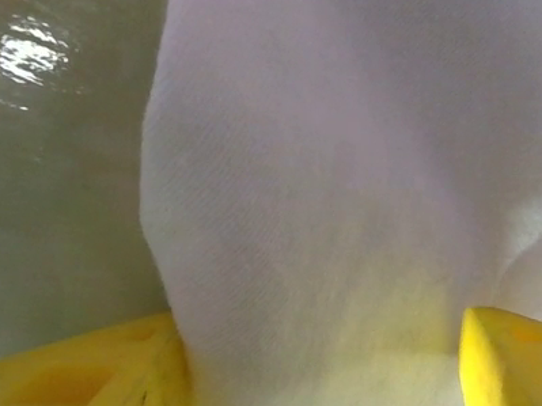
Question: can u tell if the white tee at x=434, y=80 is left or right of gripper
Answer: right

